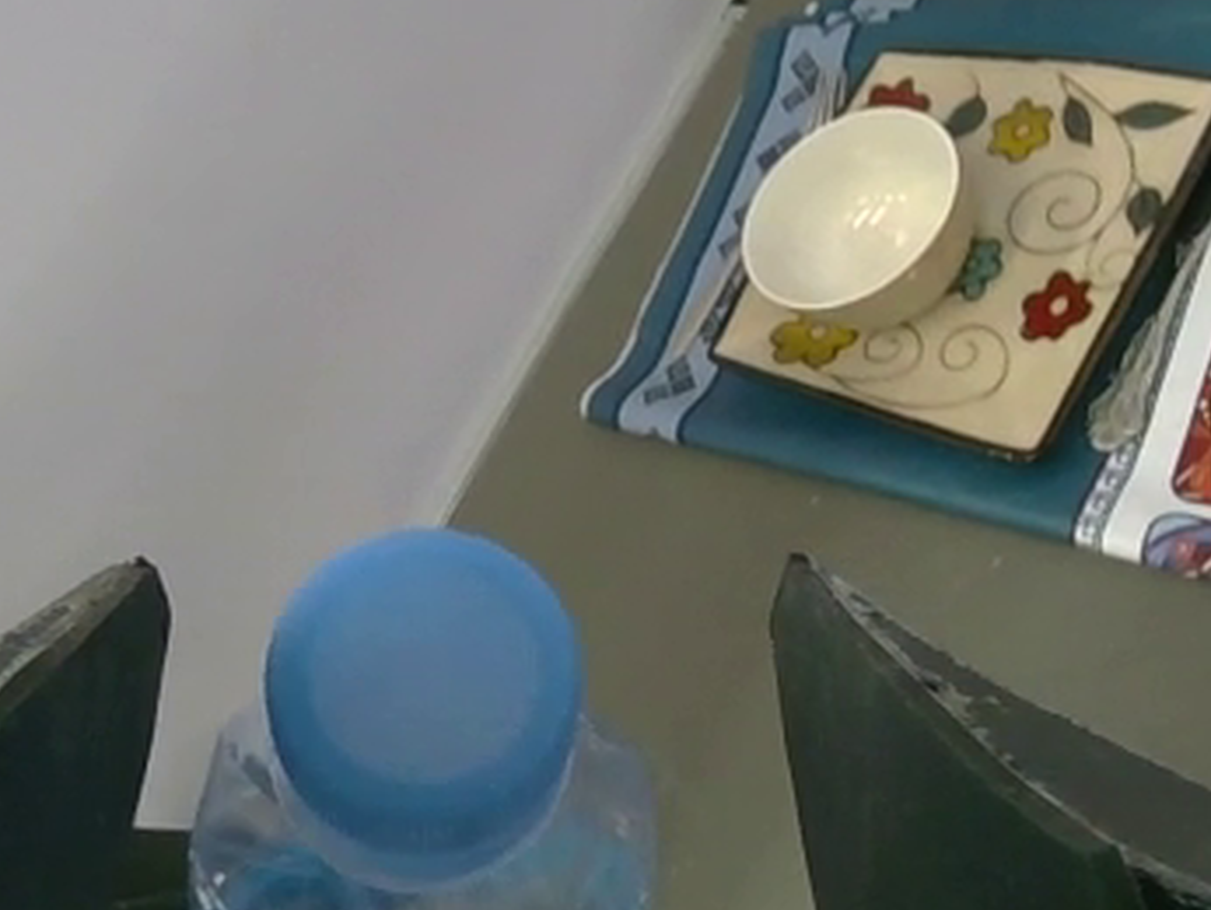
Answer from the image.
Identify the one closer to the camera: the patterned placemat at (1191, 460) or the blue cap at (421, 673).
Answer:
The blue cap
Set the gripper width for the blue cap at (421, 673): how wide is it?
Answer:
3.1 cm
